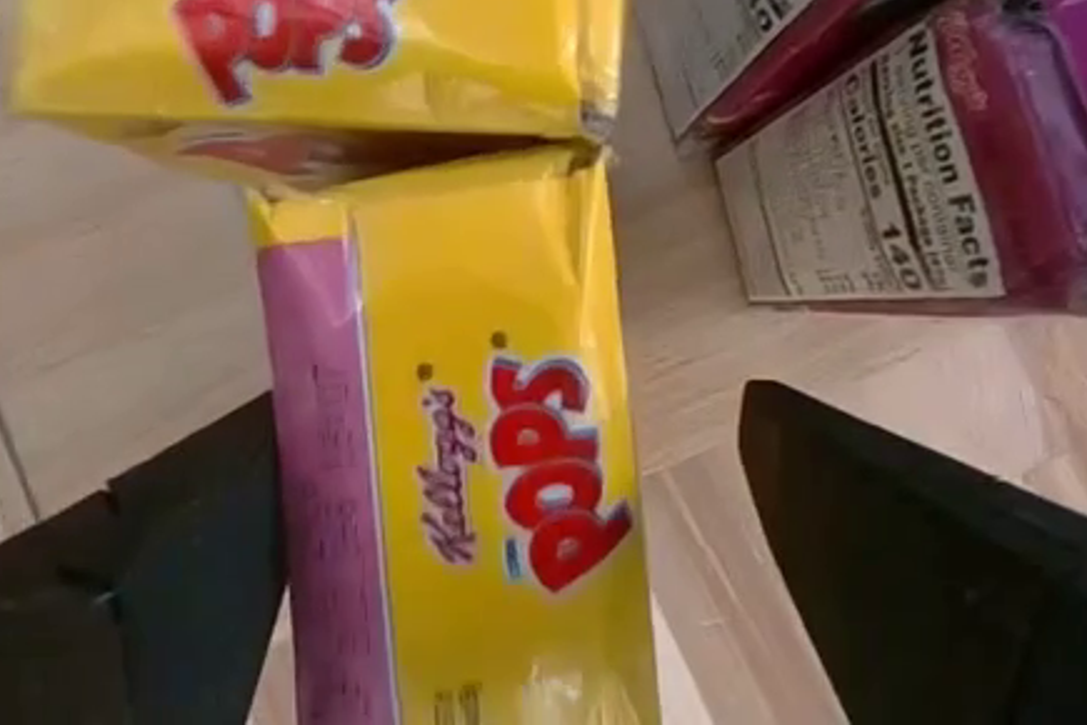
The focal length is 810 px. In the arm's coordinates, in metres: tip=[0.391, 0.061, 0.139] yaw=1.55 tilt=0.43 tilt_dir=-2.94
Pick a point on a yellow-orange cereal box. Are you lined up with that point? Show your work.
Yellow-orange cereal box: pixel (461, 498)
Spot straight below the gripper: (537, 416)
Offset right in the image ~ -0.008 m
Offset up in the image ~ -0.007 m
Image right, in the arm's axes = (cos(yaw), sin(yaw)) = (cos(1.55), sin(1.55)) = (0.021, 1.000)
Image up, in the arm's axes = (-sin(yaw), cos(yaw)) = (-1.000, 0.021)
Move = offset right * image right + offset up * image up = -0.008 * (0.021, 1.000) + (-0.007) * (-1.000, 0.021) = (0.007, -0.008) m
Target = tip + move = (0.391, 0.061) + (0.007, -0.008) = (0.398, 0.053) m
Distance to move = sqrt(0.007**2 + (-0.008)**2) = 0.011 m
Lined up (within 0.02 m)? 0.011 < 0.02, so yes
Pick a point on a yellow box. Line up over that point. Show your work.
Yellow box: pixel (323, 8)
Spot straight below the gripper: (537, 416)
Offset right in the image ~ -0.023 m
Offset up in the image ~ 0.046 m
Image right, in the arm's axes = (cos(yaw), sin(yaw)) = (cos(1.55), sin(1.55)) = (0.021, 1.000)
Image up, in the arm's axes = (-sin(yaw), cos(yaw)) = (-1.000, 0.021)
Move = offset right * image right + offset up * image up = -0.023 * (0.021, 1.000) + 0.046 * (-1.000, 0.021) = (-0.046, -0.022) m
Target = tip + move = (0.391, 0.061) + (-0.046, -0.022) = (0.345, 0.039) m
Distance to move = sqrt((-0.046)**2 + (-0.022)**2) = 0.051 m
Already lined up (within 0.02 m)? 0.051 >= 0.02, so no
